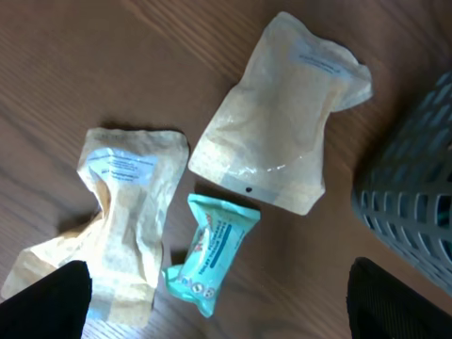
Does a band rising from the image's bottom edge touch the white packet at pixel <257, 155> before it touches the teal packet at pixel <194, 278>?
no
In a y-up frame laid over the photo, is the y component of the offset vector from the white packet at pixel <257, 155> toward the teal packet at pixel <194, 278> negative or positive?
negative
